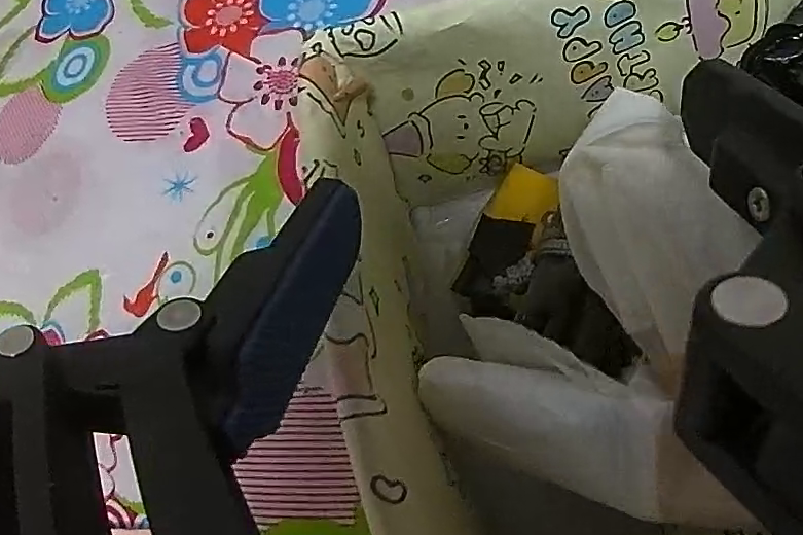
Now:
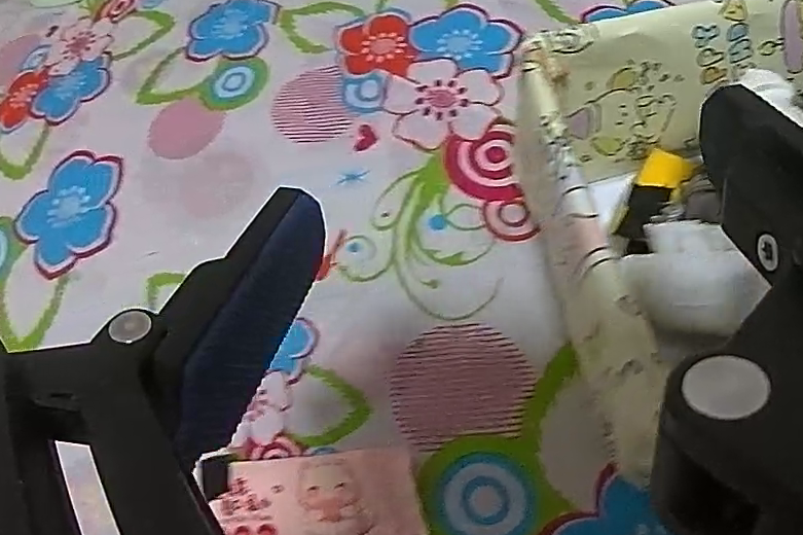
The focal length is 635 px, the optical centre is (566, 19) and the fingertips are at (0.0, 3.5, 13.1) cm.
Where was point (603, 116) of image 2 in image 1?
[434, 130]
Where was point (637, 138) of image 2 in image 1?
[490, 152]
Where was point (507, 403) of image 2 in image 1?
[336, 485]
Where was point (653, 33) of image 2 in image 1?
[489, 24]
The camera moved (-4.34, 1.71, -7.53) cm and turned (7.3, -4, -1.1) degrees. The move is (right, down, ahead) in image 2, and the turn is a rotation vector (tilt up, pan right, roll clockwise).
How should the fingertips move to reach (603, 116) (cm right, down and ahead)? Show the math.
Match in image 1: (434, 130)
Lens distortion: small
Corrected for the turn = (434, 130) rotated by (-7.3, 4, 1.1) degrees = (473, 212)
Shift in x = 473 - 603 = -130 px
Pixels from centre = 473 - 566 = -93 px
Depth = (focal length · move right - pixels from centre · move ahead) / shift = (635 · (-4.34) - (-93) · (-7.53)) / (-130) = (-2755.9 - 700.29) / (-130) = -3456.19 / (-130) = 26.6 cm
Right of the camera = (x - centre x) · depth / focal length = (603 - 566) · 26.6 / 635 = 1.5 cm
Down from the camera = (y - centre y) · depth / focal length = (116 - 19) · 26.6 / 635 = 4.1 cm
From the fingertips = (right, down, depth) - fingertips = (1.5, 4.1, 26.6) - (0.0, 3.5, 13.1) = (1.5, 0.6, 13.5) cm
Between the fingers? no
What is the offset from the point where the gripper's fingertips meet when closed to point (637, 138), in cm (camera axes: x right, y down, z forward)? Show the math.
Match in image 1: (490, 152)
Lens distortion: small
Corrected for the turn = (490, 152) rotated by (-7.3, 4, 1.1) degrees = (529, 237)
Shift in x = 529 - 637 = -108 px
Pixels from centre = 529 - 566 = -37 px
Depth = (focal length · move right - pixels from centre · move ahead) / shift = (635 · (-4.34) - (-37) · (-7.53)) / (-108) = (-2755.9 - 278.61) / (-108) = -3034.51 / (-108) = 28.1 cm
Right of the camera = (x - centre x) · depth / focal length = (637 - 566) · 28.1 / 635 = 3.1 cm
Down from the camera = (y - centre y) · depth / focal length = (138 - 19) · 28.1 / 635 = 5.3 cm
From the fingertips = (right, down, depth) - fingertips = (3.1, 5.3, 28.1) - (0.0, 3.5, 13.1) = (3.1, 1.8, 15.0) cm
Between the fingers? no
